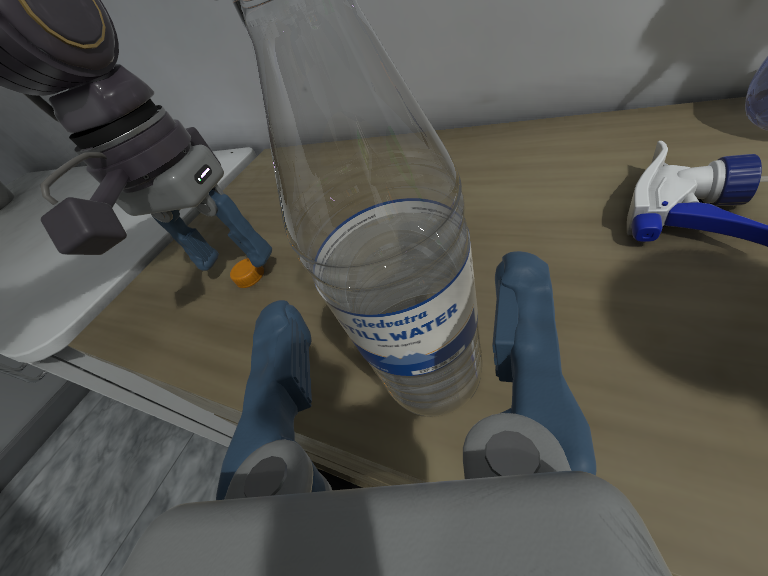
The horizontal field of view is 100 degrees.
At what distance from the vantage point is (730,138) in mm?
269

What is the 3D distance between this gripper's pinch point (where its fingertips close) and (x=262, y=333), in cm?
4.9

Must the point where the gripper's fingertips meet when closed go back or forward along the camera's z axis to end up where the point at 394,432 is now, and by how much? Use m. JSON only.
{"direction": "forward", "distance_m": 0.070}

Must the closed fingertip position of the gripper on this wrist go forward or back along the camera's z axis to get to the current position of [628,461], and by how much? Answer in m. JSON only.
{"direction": "forward", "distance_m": 0.032}

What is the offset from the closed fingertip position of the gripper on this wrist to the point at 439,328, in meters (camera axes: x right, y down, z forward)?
(0.017, 0.011, -0.001)

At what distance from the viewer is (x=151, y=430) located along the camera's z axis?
1231 mm

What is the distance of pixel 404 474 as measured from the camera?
0.593 feet

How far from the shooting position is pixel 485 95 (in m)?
0.379

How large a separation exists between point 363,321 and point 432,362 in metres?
0.041

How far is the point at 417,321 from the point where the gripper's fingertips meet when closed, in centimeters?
1.4

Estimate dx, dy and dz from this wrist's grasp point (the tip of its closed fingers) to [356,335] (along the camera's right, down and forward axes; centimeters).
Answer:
(-1.6, 1.5, 0.7)

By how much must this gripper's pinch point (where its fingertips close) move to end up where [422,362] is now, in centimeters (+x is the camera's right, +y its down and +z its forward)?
(1.2, 2.7, 1.3)

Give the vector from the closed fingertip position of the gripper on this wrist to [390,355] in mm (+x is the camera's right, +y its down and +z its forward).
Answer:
(-2, 23, 9)

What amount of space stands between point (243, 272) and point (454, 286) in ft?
0.864

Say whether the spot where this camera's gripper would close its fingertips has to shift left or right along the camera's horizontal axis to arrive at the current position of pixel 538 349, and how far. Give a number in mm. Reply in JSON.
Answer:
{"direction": "right", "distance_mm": 33}

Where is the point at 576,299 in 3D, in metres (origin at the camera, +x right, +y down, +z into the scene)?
(0.129, 0.008, 0.215)

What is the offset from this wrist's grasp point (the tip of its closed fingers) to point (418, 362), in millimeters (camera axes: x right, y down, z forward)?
(10, 27, 13)

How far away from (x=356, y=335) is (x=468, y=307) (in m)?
0.047

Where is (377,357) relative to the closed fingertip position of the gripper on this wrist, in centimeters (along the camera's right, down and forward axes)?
(-0.7, 2.6, 1.6)

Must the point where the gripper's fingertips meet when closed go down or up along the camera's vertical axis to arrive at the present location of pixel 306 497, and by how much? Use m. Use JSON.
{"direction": "down", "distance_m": 0.027}
